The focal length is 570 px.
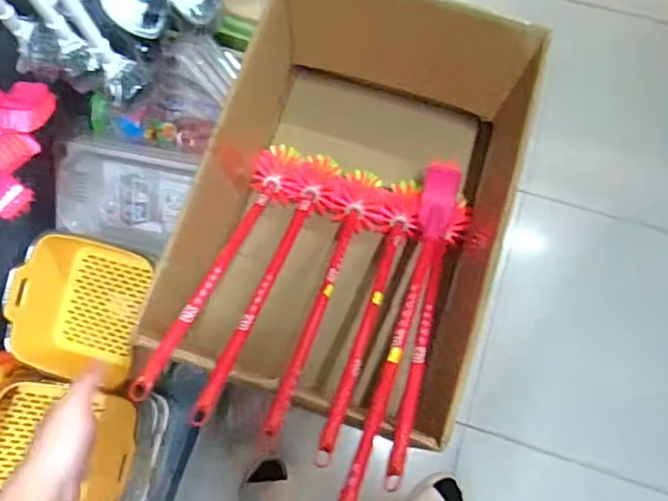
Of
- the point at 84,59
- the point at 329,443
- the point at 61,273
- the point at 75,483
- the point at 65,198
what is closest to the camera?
the point at 75,483

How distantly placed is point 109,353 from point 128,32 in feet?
1.850

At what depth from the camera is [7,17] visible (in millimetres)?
774

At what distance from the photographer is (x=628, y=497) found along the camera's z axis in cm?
142.2

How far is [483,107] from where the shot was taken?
0.930m

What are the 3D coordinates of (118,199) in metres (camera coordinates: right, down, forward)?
(-0.437, -0.104, 1.148)

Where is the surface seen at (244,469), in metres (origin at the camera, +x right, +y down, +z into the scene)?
(-0.219, 0.536, 1.405)

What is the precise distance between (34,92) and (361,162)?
56.0 centimetres

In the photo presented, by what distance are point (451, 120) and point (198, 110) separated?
0.542 metres

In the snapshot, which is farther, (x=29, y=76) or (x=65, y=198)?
(x=65, y=198)

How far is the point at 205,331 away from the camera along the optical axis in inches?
38.26

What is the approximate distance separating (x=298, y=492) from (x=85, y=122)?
36.15 inches

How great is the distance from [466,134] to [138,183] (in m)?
0.647

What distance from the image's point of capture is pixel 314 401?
0.684m

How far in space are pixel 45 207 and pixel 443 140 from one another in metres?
0.770

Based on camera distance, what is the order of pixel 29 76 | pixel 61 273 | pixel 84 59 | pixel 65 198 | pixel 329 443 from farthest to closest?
pixel 65 198
pixel 61 273
pixel 29 76
pixel 84 59
pixel 329 443

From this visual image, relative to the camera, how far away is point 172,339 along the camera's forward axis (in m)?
0.688

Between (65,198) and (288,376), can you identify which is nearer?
(288,376)

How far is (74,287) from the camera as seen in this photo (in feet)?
3.425

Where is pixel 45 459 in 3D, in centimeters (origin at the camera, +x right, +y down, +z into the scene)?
(-21.6, 15.6, 42.5)

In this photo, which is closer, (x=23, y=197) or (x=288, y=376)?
(x=288, y=376)

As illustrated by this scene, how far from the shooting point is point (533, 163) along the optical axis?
2.798 meters

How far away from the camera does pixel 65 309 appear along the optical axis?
3.425ft
